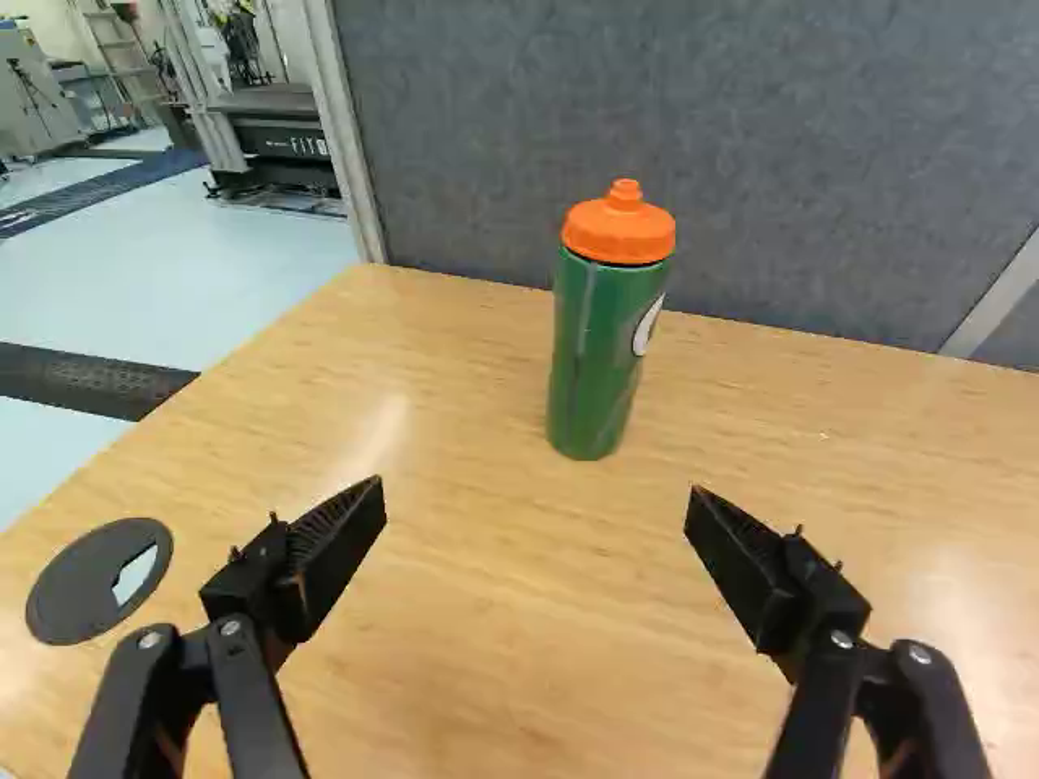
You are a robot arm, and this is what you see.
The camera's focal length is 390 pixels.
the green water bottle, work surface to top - 21.0 cm
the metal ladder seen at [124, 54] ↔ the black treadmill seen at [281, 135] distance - 462.7 cm
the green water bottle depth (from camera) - 22.8 cm
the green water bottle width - 6.6 cm
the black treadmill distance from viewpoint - 226.7 cm
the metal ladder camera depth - 426.0 cm
